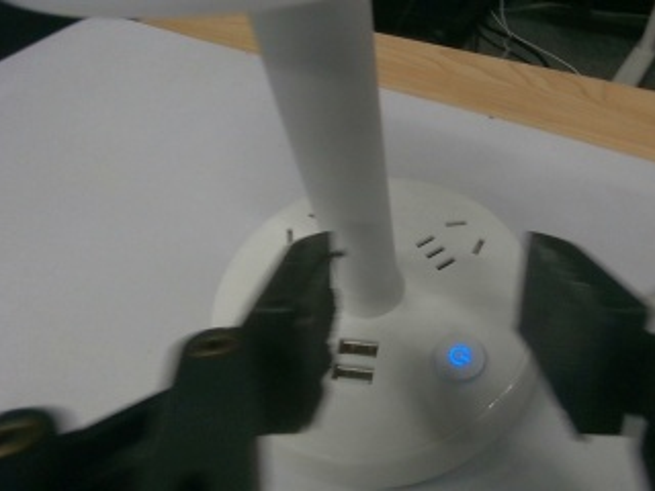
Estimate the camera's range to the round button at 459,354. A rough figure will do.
Depth: 0.14 meters.

